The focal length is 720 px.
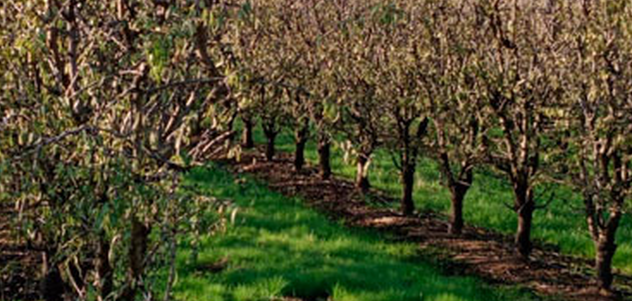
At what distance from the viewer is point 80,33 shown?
545cm

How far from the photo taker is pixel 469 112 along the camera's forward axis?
39.6ft

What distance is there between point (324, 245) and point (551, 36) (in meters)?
4.65

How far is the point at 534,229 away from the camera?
1429cm

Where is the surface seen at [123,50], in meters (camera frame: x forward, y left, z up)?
(5.25, 1.44, 0.75)

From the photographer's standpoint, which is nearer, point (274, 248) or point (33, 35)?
point (33, 35)

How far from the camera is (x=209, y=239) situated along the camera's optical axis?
38.6ft

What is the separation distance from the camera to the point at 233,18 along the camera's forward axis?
4677 mm

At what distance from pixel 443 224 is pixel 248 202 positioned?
151 inches

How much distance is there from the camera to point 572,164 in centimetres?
1095

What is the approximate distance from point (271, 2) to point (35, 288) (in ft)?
32.7

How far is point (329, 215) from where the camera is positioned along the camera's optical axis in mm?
14365

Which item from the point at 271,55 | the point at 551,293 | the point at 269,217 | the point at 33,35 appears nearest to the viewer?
the point at 33,35

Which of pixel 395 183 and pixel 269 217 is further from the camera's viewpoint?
pixel 395 183

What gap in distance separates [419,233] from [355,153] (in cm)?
945

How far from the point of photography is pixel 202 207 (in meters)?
5.26

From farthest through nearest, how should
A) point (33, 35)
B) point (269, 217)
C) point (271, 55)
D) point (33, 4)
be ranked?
1. point (271, 55)
2. point (269, 217)
3. point (33, 4)
4. point (33, 35)

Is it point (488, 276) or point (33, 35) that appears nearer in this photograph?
point (33, 35)

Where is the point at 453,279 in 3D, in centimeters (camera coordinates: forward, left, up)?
(1067, -195, -184)

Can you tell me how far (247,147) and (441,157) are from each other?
33.5 ft

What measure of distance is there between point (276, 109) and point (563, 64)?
8.54m

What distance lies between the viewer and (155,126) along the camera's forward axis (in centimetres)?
534

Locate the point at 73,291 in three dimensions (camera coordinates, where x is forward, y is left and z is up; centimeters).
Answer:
(693, 238, -138)
